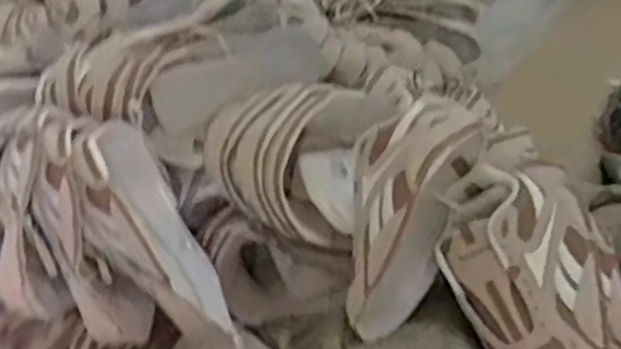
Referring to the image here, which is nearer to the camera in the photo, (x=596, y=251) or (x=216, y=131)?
(x=596, y=251)

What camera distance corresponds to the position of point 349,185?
0.81 metres

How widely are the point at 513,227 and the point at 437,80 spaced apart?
0.40 m

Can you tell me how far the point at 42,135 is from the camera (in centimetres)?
75.0

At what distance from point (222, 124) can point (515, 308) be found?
0.37 m

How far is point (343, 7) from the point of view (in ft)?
4.00

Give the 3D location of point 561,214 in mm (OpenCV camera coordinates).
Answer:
(254, 40, 768)

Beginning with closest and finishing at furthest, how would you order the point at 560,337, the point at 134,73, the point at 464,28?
the point at 560,337 → the point at 134,73 → the point at 464,28

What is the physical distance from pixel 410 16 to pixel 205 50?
1.607 feet

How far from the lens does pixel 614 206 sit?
924 millimetres

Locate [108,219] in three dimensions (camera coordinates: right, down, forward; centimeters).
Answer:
(-19.7, 4.4, 72.6)

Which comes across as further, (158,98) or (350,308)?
(158,98)

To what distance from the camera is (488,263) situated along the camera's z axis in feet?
2.47

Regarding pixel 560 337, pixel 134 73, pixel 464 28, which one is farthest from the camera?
pixel 464 28

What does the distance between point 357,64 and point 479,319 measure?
475mm

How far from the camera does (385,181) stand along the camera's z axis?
754 mm

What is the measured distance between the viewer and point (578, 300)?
744 mm

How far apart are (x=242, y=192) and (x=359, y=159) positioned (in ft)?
0.44

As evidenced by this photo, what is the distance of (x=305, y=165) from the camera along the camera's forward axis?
2.710 feet

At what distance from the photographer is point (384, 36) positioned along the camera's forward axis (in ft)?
3.65

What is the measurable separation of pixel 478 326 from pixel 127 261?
0.37 m

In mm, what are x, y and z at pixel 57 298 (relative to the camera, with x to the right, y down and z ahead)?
(-249, 122, 730)
